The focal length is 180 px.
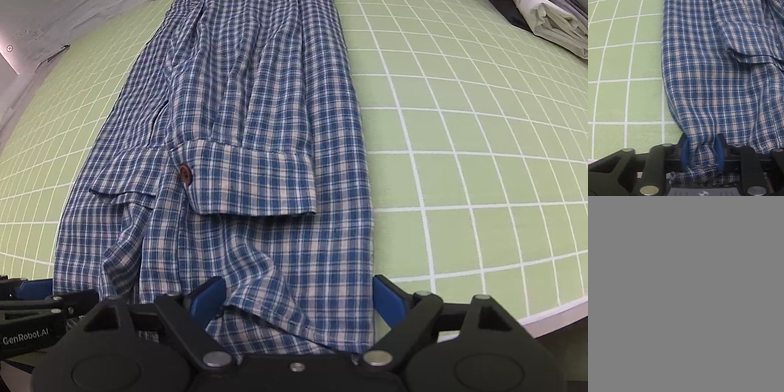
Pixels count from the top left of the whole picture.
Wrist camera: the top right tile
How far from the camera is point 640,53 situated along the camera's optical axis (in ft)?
0.67

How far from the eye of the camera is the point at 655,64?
0.652 feet

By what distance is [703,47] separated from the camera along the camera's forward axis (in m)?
0.20

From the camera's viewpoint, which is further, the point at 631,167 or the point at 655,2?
the point at 655,2

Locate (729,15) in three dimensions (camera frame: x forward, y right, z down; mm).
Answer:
(202, 53, -102)

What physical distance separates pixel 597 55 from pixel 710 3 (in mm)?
163

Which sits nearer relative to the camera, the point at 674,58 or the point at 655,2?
the point at 674,58

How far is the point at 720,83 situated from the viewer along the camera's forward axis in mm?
183

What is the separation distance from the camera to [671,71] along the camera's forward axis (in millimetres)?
178

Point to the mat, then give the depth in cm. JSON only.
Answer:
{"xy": [593, 39], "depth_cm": 21.4}

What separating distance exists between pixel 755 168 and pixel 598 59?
206mm

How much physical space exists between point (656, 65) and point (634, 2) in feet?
0.39

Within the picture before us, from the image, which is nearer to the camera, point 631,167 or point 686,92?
point 631,167

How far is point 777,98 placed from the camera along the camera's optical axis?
0.537ft

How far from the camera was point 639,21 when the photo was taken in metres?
0.22

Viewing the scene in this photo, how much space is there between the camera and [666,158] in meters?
0.09

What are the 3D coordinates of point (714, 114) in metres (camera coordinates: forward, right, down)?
(0.174, 0.027, 0.016)

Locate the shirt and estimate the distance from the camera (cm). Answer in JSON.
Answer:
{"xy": [727, 34], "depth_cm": 17.8}
